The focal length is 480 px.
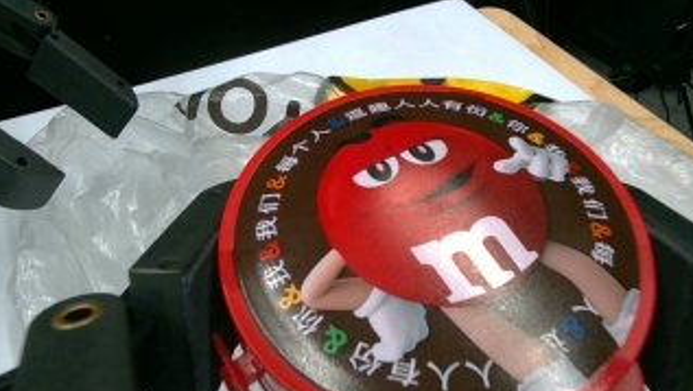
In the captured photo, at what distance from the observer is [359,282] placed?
6.2 cm

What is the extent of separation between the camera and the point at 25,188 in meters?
0.153

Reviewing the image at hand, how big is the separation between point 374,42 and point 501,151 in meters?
0.353

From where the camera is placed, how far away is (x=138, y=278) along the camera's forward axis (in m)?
0.064

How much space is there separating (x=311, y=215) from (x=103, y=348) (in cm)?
3.0

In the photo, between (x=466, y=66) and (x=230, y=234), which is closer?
(x=230, y=234)

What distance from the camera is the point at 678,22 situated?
125.7 centimetres

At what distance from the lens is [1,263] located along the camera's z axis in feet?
0.886

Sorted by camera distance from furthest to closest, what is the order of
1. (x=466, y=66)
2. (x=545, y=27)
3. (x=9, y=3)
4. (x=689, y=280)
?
(x=545, y=27), (x=466, y=66), (x=9, y=3), (x=689, y=280)

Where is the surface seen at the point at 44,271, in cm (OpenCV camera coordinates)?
(-13.1, 3.3, 21.5)

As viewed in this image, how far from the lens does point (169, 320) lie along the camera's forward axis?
0.066 meters

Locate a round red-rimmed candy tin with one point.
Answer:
(436, 256)

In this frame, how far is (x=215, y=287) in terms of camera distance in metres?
0.073

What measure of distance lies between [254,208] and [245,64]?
339mm

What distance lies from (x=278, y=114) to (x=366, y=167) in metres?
0.154

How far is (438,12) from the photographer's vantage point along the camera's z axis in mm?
436

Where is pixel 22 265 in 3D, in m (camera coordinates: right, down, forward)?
(-0.140, 0.030, 0.215)

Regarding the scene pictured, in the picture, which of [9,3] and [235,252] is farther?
[9,3]
